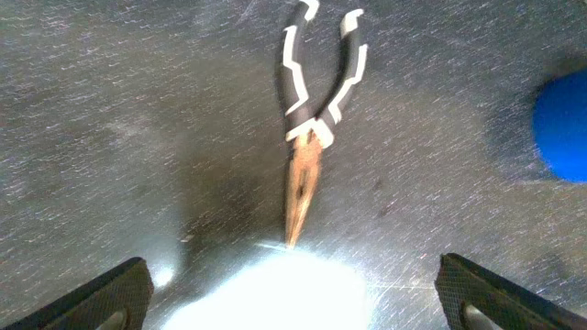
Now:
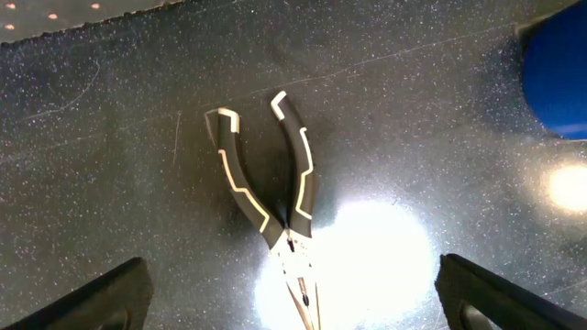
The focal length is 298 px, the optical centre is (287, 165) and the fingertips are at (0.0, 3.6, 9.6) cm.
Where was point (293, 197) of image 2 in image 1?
[331, 97]
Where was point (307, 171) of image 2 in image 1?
[353, 80]
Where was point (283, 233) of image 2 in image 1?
[309, 121]
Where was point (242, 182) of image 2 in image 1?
[298, 59]
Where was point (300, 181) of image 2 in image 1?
[343, 85]
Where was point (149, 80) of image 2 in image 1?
out of view
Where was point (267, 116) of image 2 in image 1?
[332, 31]
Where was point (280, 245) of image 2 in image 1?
[299, 131]
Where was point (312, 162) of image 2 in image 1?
[361, 75]
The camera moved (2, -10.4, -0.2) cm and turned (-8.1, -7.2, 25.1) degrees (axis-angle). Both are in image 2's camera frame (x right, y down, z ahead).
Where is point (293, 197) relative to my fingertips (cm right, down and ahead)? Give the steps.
In image 1: (331, 97)
Lens distortion: small
With the camera's turn undone = (331, 97) rotated by (8.1, 7.2, -25.1) degrees = (327, 28)
Disparity in y = 28 − 197 = -169 px
Pixels from centre = 28 − 165 = -137 px
Depth = (focal length × move down − pixels from centre × move ahead) ÷ disparity = (298 × (-10.4) − (-137) × (-0.2)) ÷ (-169) = (-3099.2 − 27.4) ÷ (-169) = -3126.6 ÷ (-169) = 18.5 cm
Right of the camera = (x − centre x) × depth ÷ focal length = (293 − 287) × 18.5 ÷ 298 = 0.4 cm
Down from the camera = (y − centre y) × depth ÷ focal length = (197 − 165) × 18.5 ÷ 298 = 2.0 cm
Offset = (right, down, depth) − fingertips = (0.4, 2.0, 18.5) − (0.0, 3.6, 9.6) = (0.4, -1.6, 8.9) cm
Would the fingertips close on that exact spot? no
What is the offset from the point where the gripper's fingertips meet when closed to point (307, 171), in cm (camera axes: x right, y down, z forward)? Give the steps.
In image 1: (353, 80)
Lens distortion: small
With the camera's turn undone = (353, 80) rotated by (8.1, 7.2, -25.1) degrees = (341, -1)
Disparity in y = -1 − 171 = -172 px
Pixels from centre = -1 − 165 = -166 px
Depth = (focal length × move down − pixels from centre × move ahead) ÷ disparity = (298 × (-10.4) − (-166) × (-0.2)) ÷ (-172) = (-3099.2 − 33.2) ÷ (-172) = -3132.4 ÷ (-172) = 18.2 cm
Right of the camera = (x − centre x) × depth ÷ focal length = (307 − 287) × 18.2 ÷ 298 = 1.2 cm
Down from the camera = (y − centre y) × depth ÷ focal length = (171 − 165) × 18.2 ÷ 298 = 0.4 cm
Offset = (right, down, depth) − fingertips = (1.2, 0.4, 18.2) − (0.0, 3.6, 9.6) = (1.2, -3.2, 8.6) cm
Would the fingertips close on that exact spot? no
